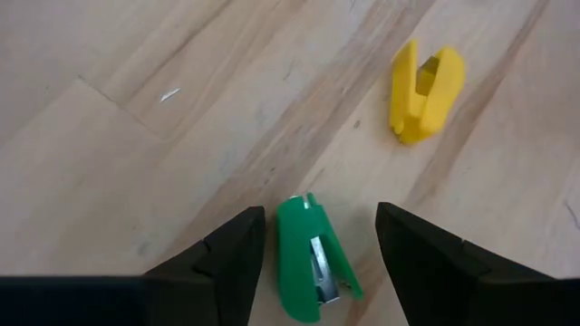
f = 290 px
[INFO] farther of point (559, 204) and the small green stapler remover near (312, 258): Point (559, 204)
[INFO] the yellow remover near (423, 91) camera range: 0.115 m
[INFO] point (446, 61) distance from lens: 0.115 m
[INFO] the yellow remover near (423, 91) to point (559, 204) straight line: 0.078 m
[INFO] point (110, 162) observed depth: 0.105 m
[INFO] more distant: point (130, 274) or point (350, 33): Point (350, 33)
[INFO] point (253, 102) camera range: 0.116 m
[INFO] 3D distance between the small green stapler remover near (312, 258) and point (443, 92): 0.079 m
